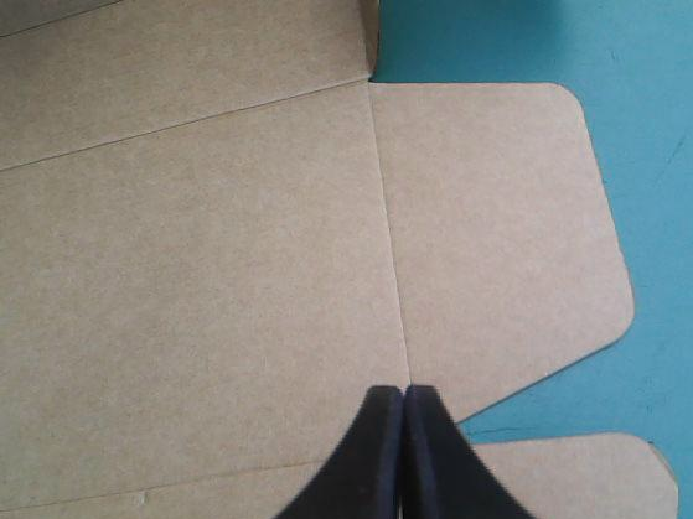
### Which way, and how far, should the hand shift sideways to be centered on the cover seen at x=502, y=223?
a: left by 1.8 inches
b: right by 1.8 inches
b: right by 1.8 inches

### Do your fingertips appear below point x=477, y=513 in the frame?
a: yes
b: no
b: no

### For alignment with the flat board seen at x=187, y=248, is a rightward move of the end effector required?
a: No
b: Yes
a: No

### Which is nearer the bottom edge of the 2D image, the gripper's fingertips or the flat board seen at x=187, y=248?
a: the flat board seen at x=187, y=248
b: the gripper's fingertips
b: the gripper's fingertips

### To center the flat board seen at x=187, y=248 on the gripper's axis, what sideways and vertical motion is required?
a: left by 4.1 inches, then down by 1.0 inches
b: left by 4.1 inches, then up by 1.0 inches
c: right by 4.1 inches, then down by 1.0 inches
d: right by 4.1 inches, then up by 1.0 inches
a: left by 4.1 inches, then down by 1.0 inches

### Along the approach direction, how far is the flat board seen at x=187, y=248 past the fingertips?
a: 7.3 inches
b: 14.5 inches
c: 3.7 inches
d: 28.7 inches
a: 7.3 inches

